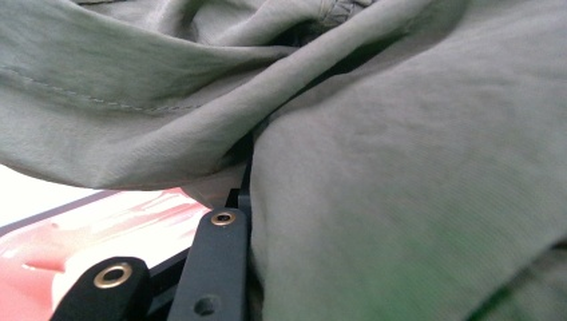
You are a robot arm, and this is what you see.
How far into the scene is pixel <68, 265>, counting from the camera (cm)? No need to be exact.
Roughly 27 cm
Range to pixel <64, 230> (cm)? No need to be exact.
Roughly 24 cm
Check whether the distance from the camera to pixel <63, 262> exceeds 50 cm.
Nope
